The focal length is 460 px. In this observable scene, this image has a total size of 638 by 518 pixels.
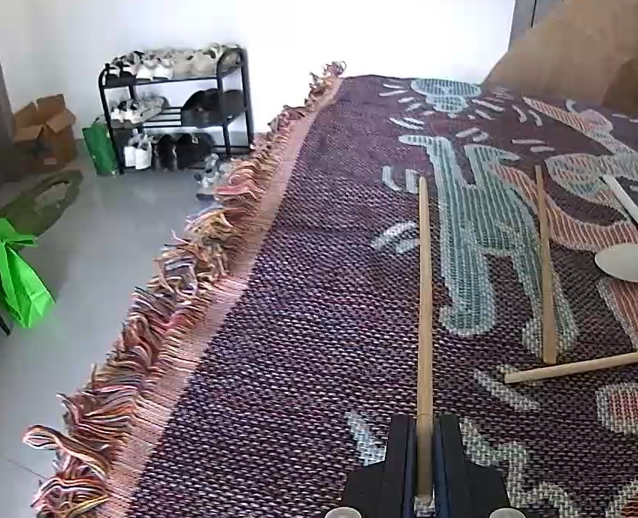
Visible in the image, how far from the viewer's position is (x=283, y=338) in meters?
0.212

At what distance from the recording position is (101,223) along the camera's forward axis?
5.707 ft

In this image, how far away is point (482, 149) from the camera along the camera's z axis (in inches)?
13.90

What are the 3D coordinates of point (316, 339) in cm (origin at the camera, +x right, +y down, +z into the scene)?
(-0.1, 3.7, 20.9)

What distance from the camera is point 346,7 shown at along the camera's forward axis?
1562mm

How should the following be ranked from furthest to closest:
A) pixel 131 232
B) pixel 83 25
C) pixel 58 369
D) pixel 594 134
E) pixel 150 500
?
pixel 83 25
pixel 131 232
pixel 58 369
pixel 594 134
pixel 150 500

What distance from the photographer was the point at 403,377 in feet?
0.620

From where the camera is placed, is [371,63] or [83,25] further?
[83,25]

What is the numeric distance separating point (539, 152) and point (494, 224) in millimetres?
134

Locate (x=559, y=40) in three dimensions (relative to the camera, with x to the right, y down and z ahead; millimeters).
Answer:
(342, -347, 581)

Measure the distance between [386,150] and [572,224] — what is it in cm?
15.4

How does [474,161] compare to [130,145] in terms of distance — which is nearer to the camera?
[474,161]

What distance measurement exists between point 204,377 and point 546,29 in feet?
2.264

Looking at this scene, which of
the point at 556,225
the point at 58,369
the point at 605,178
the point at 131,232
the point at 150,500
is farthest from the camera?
the point at 131,232

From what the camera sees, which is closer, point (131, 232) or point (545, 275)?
point (545, 275)

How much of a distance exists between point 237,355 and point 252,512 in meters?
0.074

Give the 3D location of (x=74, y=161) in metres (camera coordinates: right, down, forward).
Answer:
(-1.349, -0.545, 2.227)

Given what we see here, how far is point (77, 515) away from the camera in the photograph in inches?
5.76

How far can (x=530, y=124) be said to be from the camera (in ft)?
1.327

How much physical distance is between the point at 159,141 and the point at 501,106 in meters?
1.760

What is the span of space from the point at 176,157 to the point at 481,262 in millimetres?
1799

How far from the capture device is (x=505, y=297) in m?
0.221

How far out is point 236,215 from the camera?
28.6 cm
